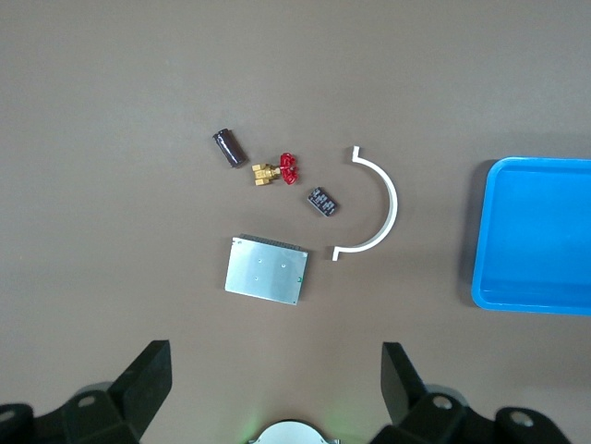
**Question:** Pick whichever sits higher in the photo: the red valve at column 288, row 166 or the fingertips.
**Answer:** In the photo, the red valve at column 288, row 166 appears higher than the fingertips.

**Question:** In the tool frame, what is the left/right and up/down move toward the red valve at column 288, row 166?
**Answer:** The gripper should go 6 mm left and 120 mm up.

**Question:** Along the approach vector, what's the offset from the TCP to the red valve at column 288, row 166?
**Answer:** The red valve at column 288, row 166 is 426 mm ahead.

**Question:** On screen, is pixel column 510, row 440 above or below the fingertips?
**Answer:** In the image, pixel column 510, row 440 is below the fingertips.

